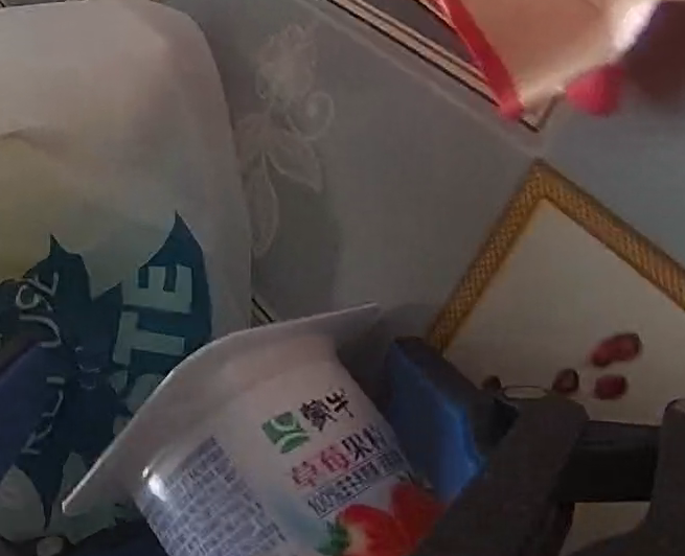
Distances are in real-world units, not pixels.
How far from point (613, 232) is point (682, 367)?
30mm

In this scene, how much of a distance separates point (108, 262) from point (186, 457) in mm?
68

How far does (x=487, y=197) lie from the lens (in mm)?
167

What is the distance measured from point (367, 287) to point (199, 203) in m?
0.047

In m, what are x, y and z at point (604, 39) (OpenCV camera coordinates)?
(0.046, -0.039, 0.125)

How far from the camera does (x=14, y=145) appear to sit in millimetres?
184

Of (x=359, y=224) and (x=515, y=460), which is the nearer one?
(x=515, y=460)

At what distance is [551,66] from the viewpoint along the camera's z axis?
13.2cm

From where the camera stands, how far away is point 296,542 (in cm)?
13.5

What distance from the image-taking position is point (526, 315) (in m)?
0.160

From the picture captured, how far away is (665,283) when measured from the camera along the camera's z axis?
0.458 feet

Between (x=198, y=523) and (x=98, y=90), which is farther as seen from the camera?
(x=98, y=90)

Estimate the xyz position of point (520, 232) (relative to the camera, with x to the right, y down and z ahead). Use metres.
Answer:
(0.037, -0.009, 0.161)

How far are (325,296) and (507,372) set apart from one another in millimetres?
53

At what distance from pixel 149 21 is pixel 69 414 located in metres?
0.114

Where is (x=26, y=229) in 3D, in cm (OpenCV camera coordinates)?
(-7.7, -1.1, 18.2)

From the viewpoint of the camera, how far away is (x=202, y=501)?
13.3 cm

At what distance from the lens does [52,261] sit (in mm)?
183

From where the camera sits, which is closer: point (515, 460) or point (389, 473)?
point (515, 460)

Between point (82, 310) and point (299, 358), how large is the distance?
72 mm

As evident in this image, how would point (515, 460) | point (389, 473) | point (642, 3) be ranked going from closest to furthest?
point (515, 460), point (642, 3), point (389, 473)

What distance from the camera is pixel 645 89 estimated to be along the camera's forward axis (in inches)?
5.60

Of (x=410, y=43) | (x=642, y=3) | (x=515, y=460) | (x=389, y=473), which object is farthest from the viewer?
(x=410, y=43)
